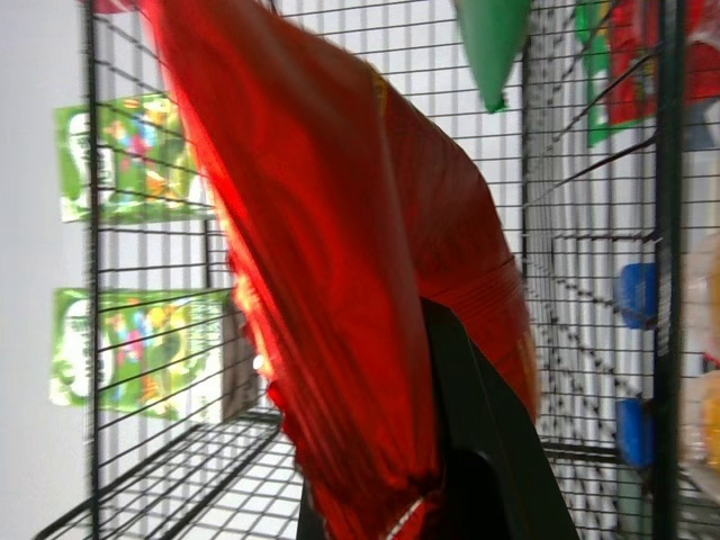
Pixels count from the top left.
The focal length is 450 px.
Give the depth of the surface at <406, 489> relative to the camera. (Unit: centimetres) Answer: 6.2 cm.
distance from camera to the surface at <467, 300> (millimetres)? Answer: 121 mm.
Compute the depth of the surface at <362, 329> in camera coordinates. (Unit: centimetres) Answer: 6.0 cm.
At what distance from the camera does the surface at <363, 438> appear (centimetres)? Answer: 6.0 cm.
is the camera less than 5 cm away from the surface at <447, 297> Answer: No.
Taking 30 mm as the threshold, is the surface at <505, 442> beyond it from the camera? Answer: Yes.
